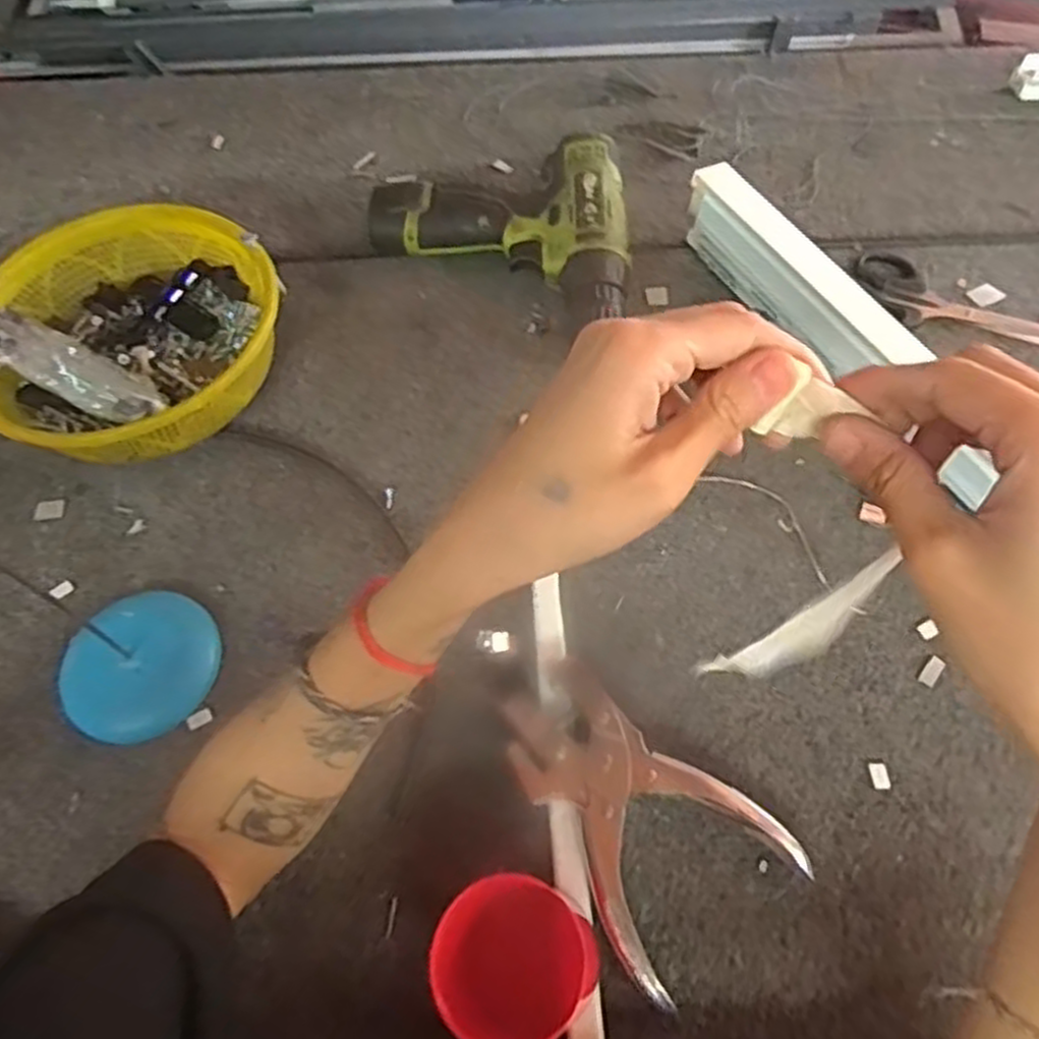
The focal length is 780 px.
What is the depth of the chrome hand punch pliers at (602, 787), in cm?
39.0
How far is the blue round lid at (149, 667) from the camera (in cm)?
43.4
